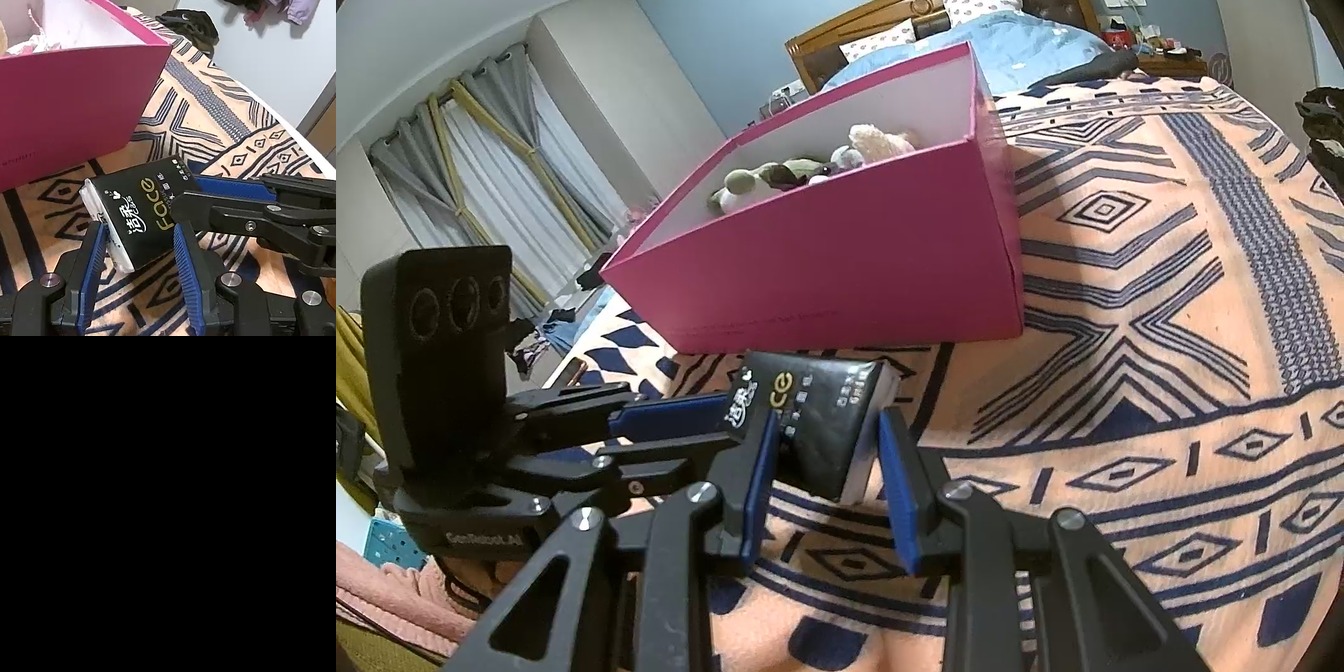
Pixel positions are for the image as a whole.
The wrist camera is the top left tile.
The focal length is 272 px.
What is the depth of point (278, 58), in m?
1.27
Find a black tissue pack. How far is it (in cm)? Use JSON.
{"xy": [139, 209], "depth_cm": 12.3}
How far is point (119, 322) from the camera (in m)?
0.14
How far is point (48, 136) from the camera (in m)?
0.17
